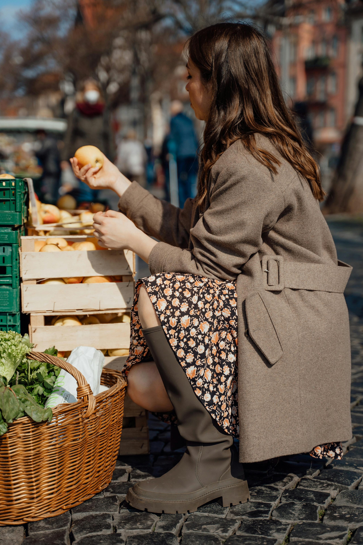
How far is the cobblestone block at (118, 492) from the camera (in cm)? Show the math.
Opposite edges: (103, 495), (133, 484)
Physical span ≈ 12.4 cm
Span in the image = √((133 − 103)² + (495 − 484)²) = 32 px
Focal length ≈ 570 px
Distance from the camera = focal length × physical span ÷ span in the image = 570 × 12.4 ÷ 32 = 220.9 cm
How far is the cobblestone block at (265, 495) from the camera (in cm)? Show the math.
Opposite edges: (249, 493), (281, 494)
Physical span ≈ 12.2 cm
Span in the image = √((281 − 249)² + (494 − 493)²) = 32 px
Distance from the camera = focal length × physical span ÷ span in the image = 570 × 12.2 ÷ 32 = 217.3 cm
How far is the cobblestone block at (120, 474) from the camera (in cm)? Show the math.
Opposite edges: (113, 471), (131, 471)
Physical span ≈ 7.3 cm
Span in the image = 131 − 113 = 18 px
Distance from the camera = focal length × physical span ÷ span in the image = 570 × 7.3 ÷ 18 = 231.2 cm
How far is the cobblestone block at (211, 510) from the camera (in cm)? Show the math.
Opposite edges: (198, 507), (228, 510)
Physical span ≈ 11.1 cm
Span in the image = √((228 − 198)² + (510 − 507)²) = 30 px
Distance from the camera = focal length × physical span ÷ span in the image = 570 × 11.1 ÷ 30 = 210.9 cm
